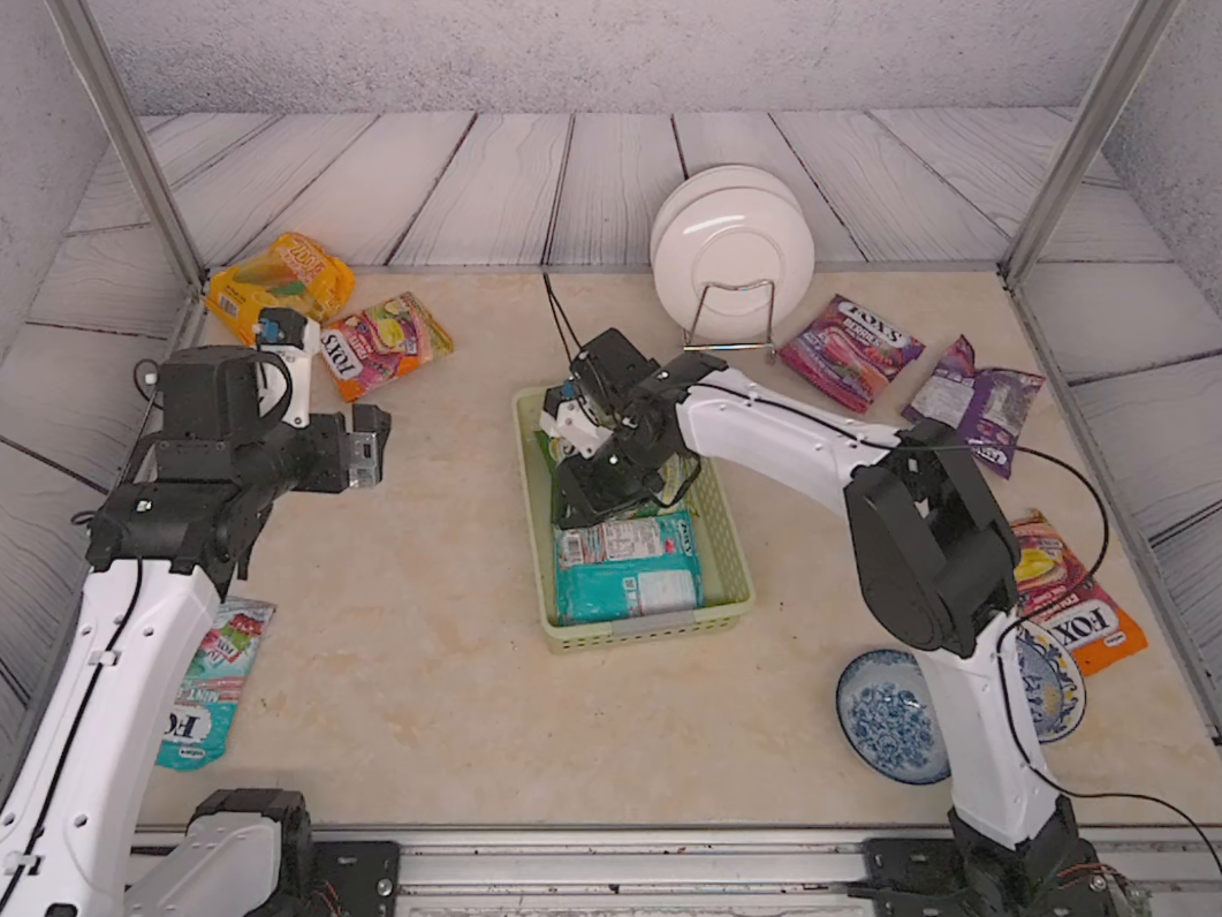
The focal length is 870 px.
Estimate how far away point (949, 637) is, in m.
0.553
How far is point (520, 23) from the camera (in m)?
0.988
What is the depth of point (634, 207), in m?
1.187
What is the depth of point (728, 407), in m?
0.674
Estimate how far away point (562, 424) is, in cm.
90.2
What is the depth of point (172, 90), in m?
1.052
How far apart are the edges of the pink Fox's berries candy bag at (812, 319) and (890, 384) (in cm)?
12.6
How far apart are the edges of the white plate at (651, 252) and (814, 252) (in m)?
0.199
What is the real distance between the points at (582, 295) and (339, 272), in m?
0.333
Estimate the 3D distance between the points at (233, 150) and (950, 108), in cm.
90.4
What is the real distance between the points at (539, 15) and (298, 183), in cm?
40.3
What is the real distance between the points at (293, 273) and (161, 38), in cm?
32.6
